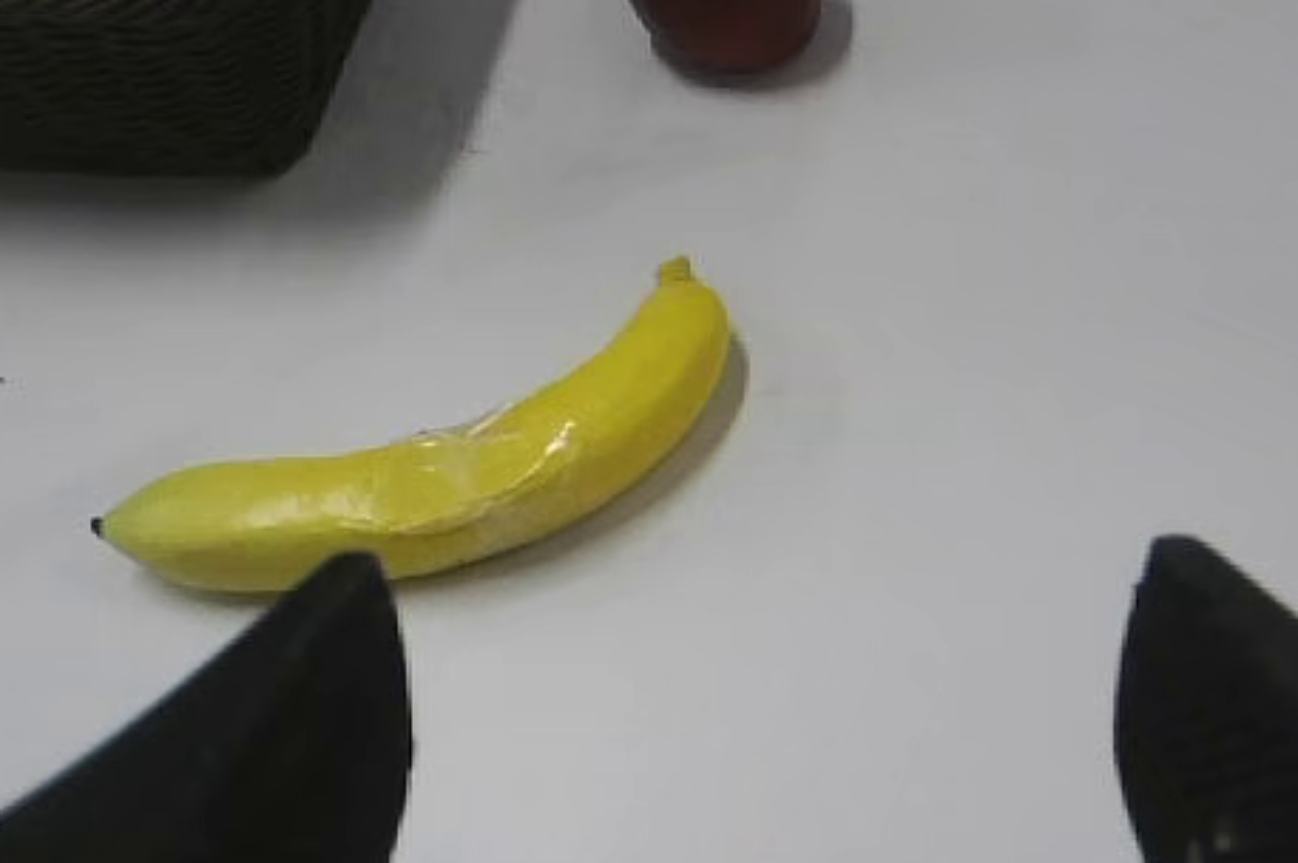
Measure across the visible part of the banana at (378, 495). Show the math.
True size ≈ 15.6 cm
Endpoints: (177, 581), (729, 346)
Size in the image = √((729 - 177)² + (581 - 346)²) = 600 px
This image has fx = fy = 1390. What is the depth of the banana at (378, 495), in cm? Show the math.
Distance from the camera = focal length · true size / size in the image = 1390 · 15.6 / 600 = 36.1 cm
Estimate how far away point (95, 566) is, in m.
0.38
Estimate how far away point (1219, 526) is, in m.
0.37
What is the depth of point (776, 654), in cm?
35.7
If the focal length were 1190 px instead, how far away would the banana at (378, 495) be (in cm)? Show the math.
Distance from the camera = focal length · true size / size in the image = 1190 · 15.6 / 600 = 30.9 cm
